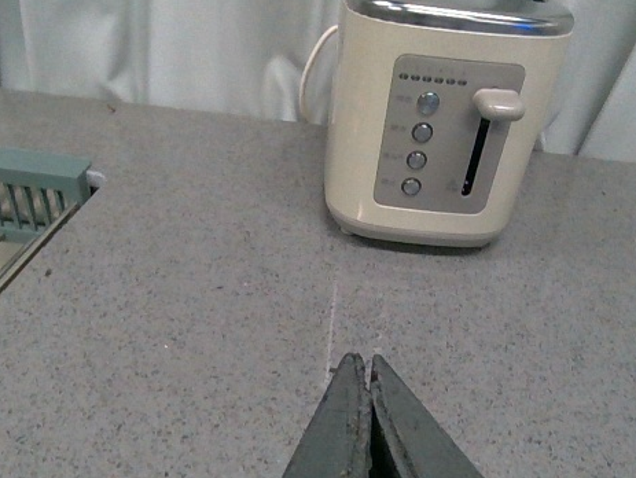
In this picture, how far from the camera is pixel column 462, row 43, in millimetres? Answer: Approximately 350 millimetres.
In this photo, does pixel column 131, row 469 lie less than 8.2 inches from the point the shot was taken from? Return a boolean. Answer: false
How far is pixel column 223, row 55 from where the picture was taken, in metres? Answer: Roughly 0.636 metres from the viewpoint.
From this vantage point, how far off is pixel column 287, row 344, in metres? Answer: I'd estimate 0.344 metres.
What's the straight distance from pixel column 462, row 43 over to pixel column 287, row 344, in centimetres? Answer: The distance is about 21.8 centimetres.
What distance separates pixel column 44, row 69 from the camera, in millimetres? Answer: Its depth is about 666 millimetres.
